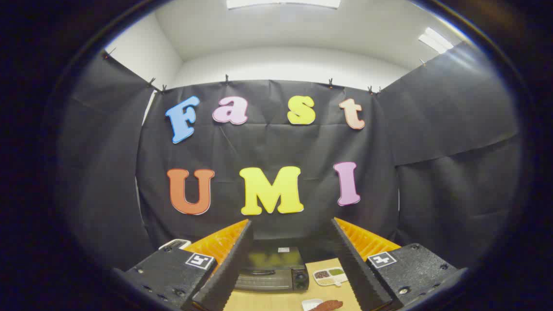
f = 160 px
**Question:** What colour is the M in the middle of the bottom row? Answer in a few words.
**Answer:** Yellow

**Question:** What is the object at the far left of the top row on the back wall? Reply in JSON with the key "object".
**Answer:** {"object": "letter F"}

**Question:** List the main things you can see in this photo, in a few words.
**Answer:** Colourful letters, black curtains, gripper jaws, black appliance, tabletop

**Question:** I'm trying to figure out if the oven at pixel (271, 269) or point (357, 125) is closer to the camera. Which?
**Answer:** the oven at pixel (271, 269)

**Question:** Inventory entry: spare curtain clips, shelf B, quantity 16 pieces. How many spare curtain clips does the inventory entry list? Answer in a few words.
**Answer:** 16 pieces

